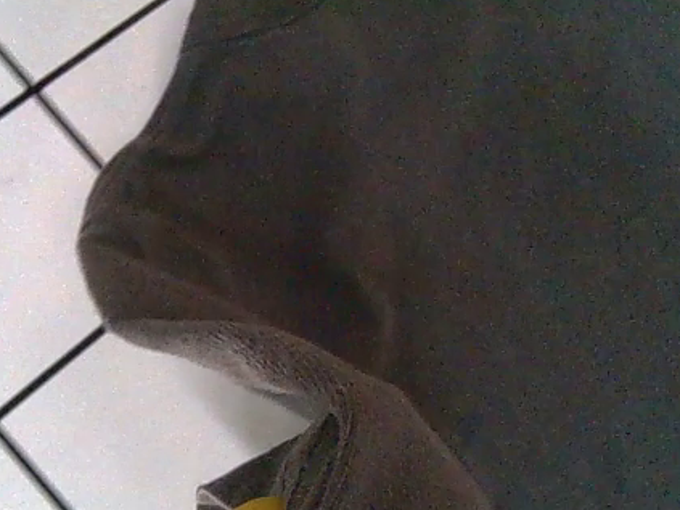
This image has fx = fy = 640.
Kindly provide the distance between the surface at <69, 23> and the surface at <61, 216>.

~8.8 centimeters.

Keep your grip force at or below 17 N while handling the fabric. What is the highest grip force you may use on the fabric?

17 N

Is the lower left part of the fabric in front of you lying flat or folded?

Folded

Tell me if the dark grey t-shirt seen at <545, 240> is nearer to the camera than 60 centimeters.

Yes.

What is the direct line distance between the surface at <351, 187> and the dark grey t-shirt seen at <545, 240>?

~9.3 centimeters.

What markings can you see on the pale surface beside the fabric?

Dark crossing lines

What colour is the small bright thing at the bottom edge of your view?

Yellow

